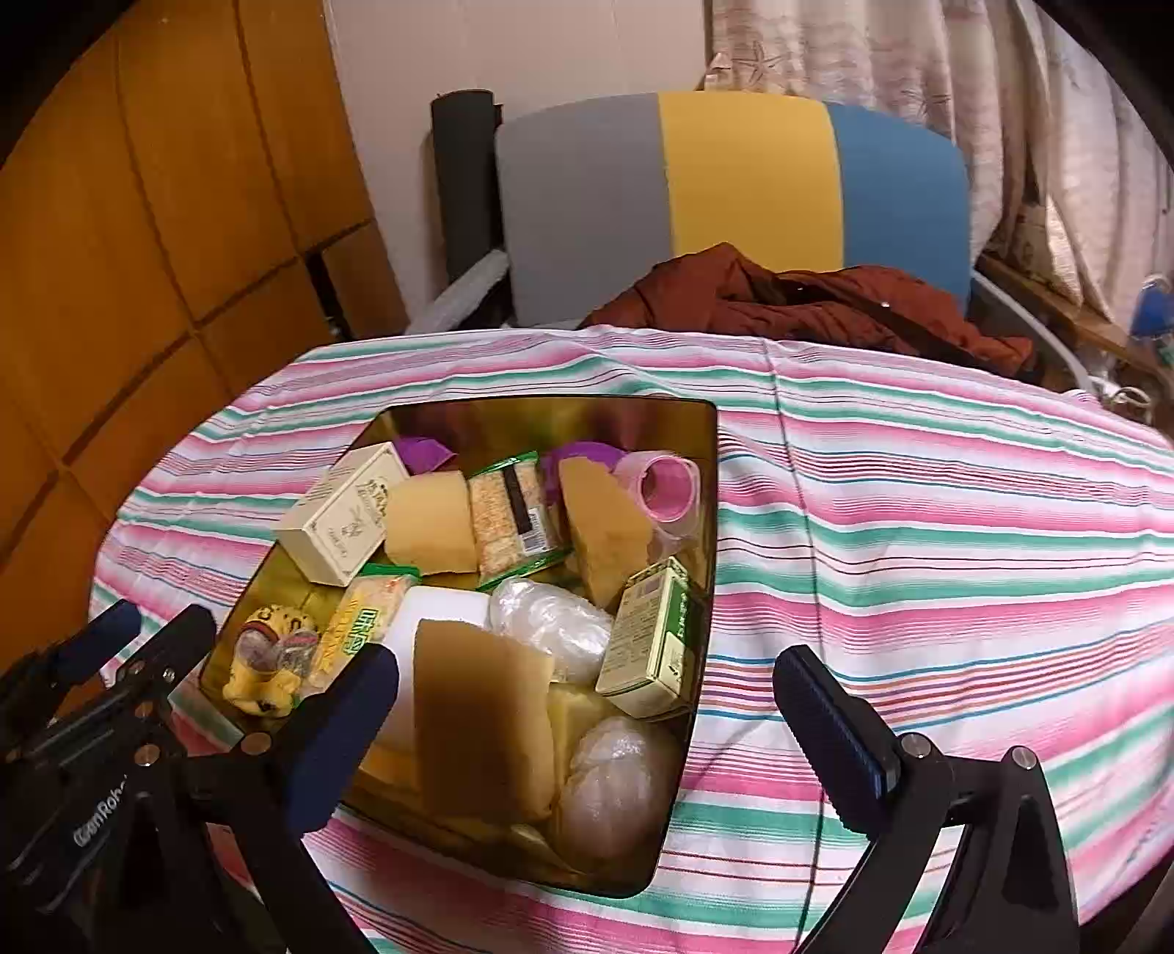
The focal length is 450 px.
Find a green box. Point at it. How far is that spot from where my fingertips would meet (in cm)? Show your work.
Where the fingertips would meet: at (587, 638), depth ≈ 12.9 cm
Green box: at (652, 639), depth ≈ 17.4 cm
Forward = object depth − fingertip depth = 17.4 − 12.9 = 4.5 cm
Right of the fingertips ≈ 2.6 cm
Down from the fingertips ≈ 1.3 cm
Distance = √(forward² + right² + down²) = √(4.5² + 2.6² + 1.3²) = 5.4 cm
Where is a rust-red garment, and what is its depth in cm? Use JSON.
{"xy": [799, 301], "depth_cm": 52.2}
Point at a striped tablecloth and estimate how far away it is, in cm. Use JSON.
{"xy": [916, 529], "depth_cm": 24.2}
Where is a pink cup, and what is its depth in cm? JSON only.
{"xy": [663, 489], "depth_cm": 22.0}
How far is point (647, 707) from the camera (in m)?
0.173
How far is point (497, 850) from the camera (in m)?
0.159
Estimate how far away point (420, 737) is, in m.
0.144
